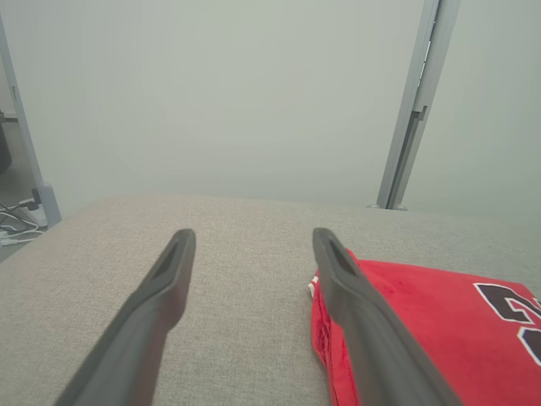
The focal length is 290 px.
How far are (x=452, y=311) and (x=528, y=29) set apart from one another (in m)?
0.755

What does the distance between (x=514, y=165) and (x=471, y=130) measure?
0.517 feet

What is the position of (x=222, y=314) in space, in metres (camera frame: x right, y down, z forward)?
(-0.043, 0.098, 0.252)

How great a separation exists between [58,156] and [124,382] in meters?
0.920

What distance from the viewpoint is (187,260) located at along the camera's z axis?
87 mm

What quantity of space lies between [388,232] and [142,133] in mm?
633

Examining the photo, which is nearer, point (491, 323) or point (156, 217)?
point (491, 323)

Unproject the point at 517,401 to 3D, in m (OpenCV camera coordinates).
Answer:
(0.149, 0.119, 0.167)

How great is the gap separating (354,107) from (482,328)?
598 millimetres

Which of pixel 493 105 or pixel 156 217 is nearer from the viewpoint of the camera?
pixel 156 217

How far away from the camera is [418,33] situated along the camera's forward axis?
2.157ft

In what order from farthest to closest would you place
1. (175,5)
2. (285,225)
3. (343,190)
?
(343,190) → (175,5) → (285,225)

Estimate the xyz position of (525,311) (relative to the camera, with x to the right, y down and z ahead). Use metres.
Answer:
(0.200, 0.085, 0.225)

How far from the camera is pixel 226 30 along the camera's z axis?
658 mm

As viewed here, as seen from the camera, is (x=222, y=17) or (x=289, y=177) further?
(x=289, y=177)

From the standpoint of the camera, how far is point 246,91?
27.71 inches

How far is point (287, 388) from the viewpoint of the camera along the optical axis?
7.79 inches

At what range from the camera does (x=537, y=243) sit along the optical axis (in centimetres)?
40.4

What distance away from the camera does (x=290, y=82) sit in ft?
2.280

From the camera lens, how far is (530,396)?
0.168m

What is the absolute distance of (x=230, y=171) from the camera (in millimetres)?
775

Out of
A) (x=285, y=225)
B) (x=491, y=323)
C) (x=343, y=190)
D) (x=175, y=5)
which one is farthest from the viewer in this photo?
(x=343, y=190)

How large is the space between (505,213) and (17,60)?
1.303 meters
